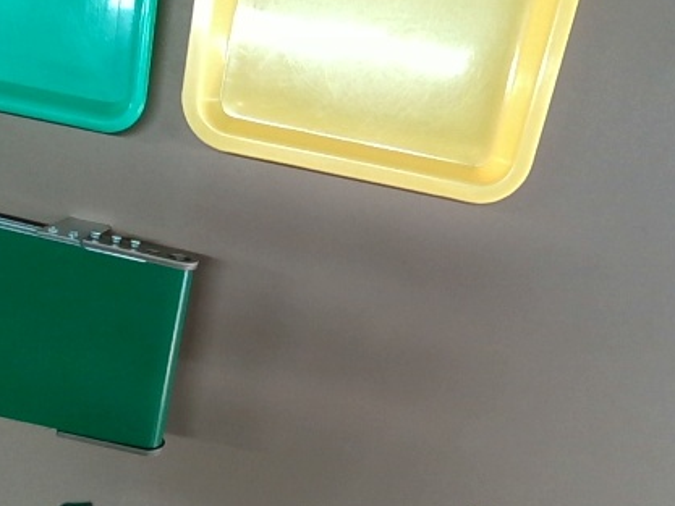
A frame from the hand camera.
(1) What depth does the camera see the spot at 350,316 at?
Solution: 53.0 cm
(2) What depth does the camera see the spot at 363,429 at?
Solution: 55.2 cm
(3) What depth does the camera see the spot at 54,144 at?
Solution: 49.9 cm
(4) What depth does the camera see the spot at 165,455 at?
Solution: 55.7 cm
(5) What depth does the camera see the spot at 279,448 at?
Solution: 55.5 cm
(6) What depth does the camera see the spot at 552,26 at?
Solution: 46.4 cm
